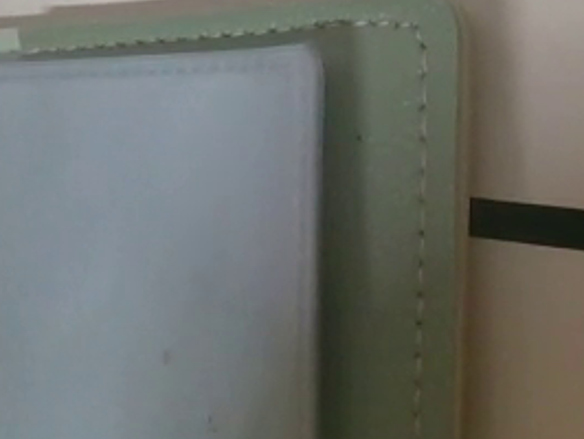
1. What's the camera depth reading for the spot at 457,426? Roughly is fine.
86 millimeters
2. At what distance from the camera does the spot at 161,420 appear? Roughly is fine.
99 millimeters
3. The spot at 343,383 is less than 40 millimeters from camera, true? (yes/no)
no
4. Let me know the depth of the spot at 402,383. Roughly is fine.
85 millimeters
